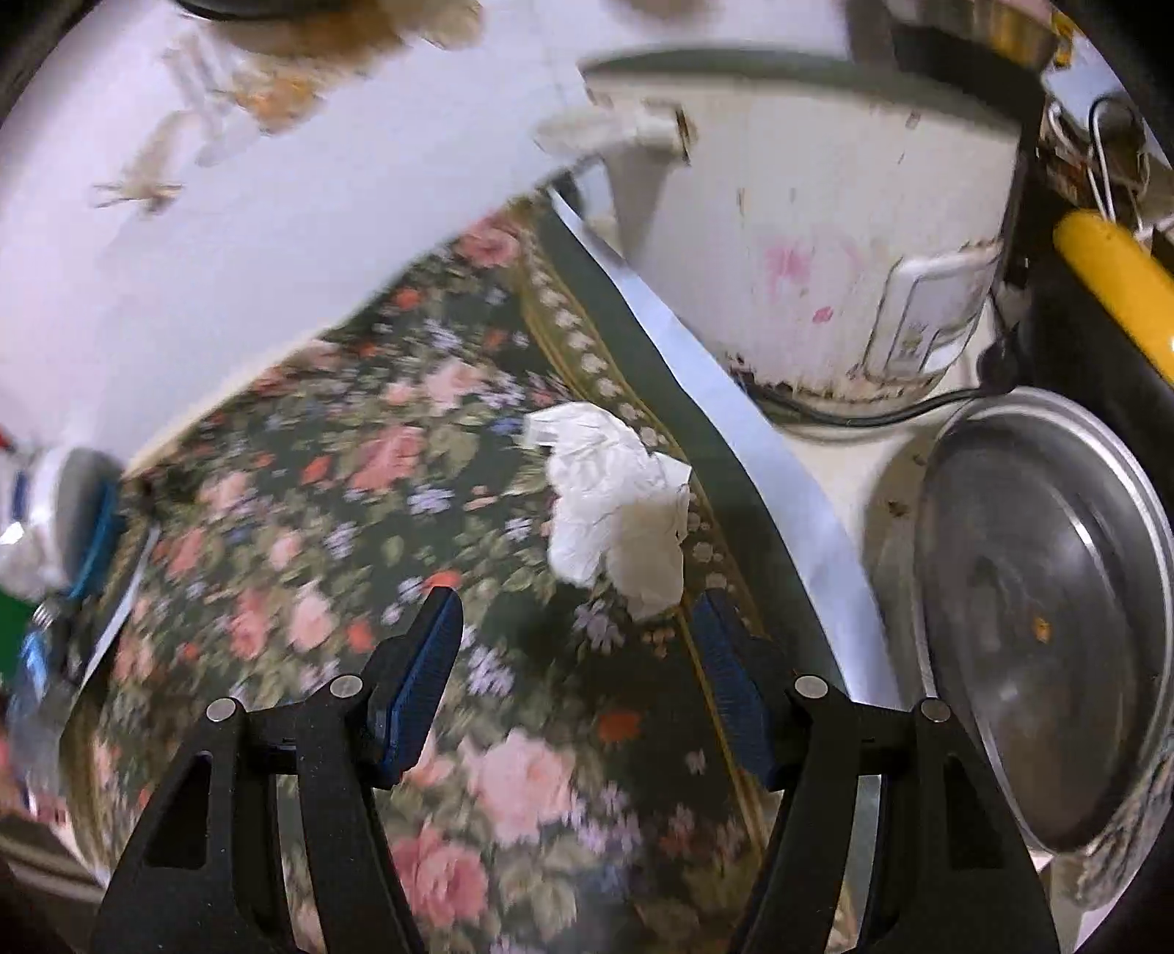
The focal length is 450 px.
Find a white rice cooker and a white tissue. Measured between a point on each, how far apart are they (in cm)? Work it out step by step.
White rice cooker: at (813, 210), depth ~ 12.3 cm
White tissue: at (621, 508), depth ~ 20.0 cm
Gap across the image ~ 12.7 cm
Depth gap = 20.0 - 12.3 = 7.7 cm
Distance = sqrt(gap across the image**2 + depth gap**2) = sqrt(12.7**2 + 7.7**2) = 14.9 cm
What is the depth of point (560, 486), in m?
0.215
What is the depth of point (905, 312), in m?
0.142
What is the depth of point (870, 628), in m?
0.158
